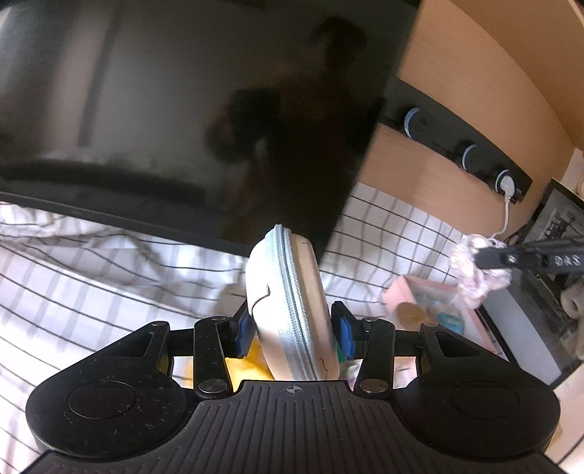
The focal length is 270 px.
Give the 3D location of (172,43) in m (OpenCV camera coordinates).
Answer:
(-0.129, -0.214, 0.208)

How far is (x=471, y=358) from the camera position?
65mm

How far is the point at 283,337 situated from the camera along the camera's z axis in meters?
0.112

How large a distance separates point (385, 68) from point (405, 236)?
34.6 centimetres

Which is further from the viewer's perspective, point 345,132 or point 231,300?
point 231,300

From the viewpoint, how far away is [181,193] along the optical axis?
29.6cm

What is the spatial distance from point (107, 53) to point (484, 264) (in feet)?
1.474

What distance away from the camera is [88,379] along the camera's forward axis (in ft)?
0.168

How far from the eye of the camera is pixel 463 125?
0.382m

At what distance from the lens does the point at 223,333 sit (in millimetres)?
99

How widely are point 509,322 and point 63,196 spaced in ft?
3.125

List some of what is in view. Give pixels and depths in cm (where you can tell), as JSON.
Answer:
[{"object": "round beige zip pouch", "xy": [288, 303], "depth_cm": 11.5}, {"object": "black socket strip", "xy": [464, 145], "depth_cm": 40.7}, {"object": "pink box", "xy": [431, 306]}, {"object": "checked cloth", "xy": [110, 277]}, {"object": "dark TV screen", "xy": [183, 109], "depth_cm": 24.8}]

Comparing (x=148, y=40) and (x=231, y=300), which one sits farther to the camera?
(x=231, y=300)

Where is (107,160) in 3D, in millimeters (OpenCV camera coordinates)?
(-222, -101, 255)

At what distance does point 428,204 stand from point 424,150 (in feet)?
0.393

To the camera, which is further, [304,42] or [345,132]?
[345,132]

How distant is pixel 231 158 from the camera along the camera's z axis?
0.285 meters

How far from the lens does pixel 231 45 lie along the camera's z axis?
0.732 feet
